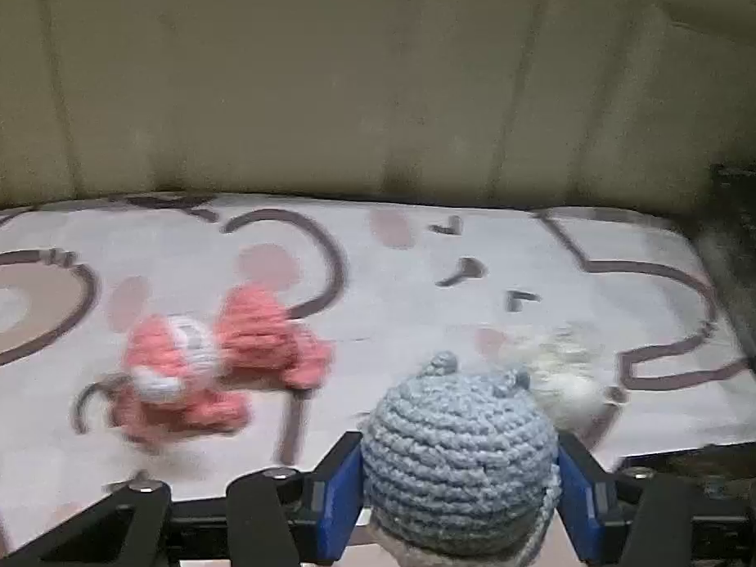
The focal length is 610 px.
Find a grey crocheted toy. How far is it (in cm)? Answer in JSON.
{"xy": [459, 452], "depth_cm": 12.5}
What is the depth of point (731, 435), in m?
0.400
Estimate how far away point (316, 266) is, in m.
0.431
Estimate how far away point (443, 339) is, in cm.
41.2
